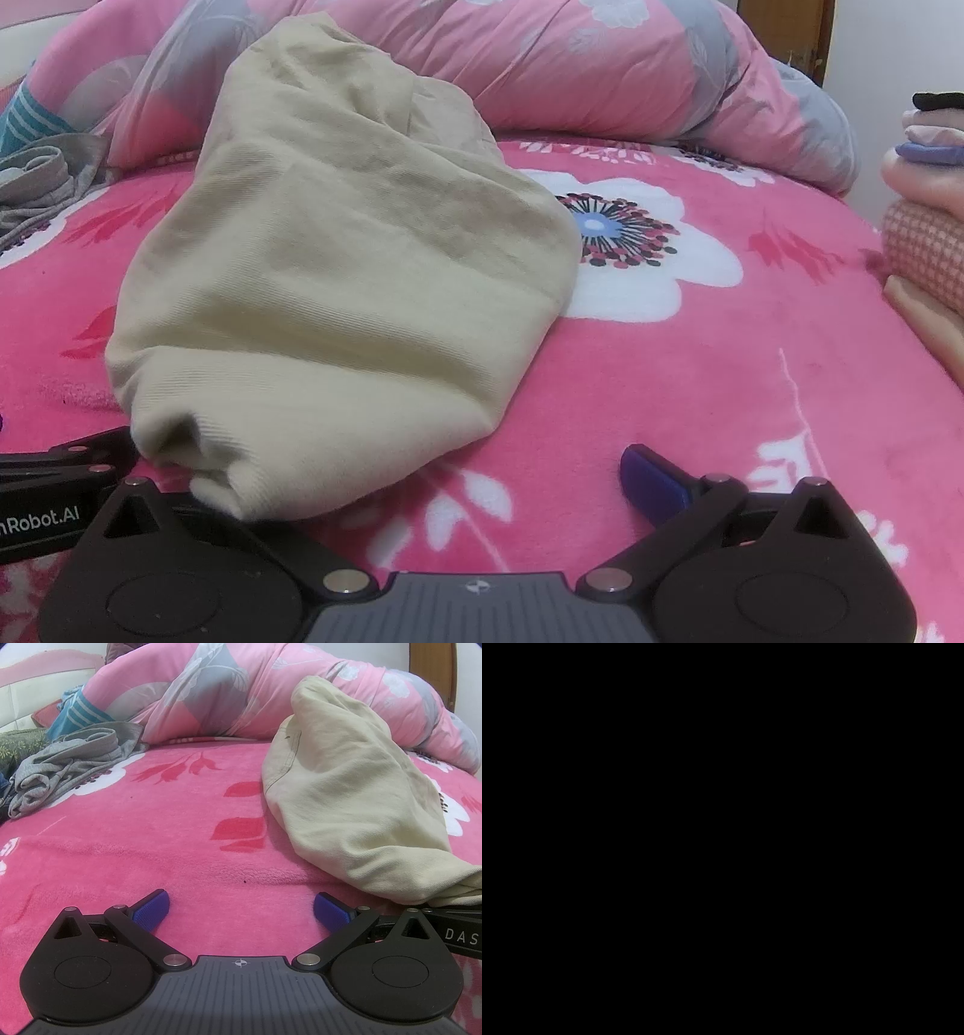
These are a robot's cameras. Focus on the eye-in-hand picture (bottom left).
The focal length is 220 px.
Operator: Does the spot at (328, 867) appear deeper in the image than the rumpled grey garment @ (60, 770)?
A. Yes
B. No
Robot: B
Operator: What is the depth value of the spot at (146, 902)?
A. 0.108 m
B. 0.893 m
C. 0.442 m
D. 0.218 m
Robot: A
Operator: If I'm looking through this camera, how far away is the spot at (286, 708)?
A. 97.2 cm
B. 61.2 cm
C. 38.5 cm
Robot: C
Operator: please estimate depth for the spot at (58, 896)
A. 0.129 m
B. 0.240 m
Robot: A
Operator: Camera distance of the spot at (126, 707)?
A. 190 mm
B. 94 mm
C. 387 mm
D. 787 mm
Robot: C
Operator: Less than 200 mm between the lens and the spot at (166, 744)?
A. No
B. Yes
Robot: A
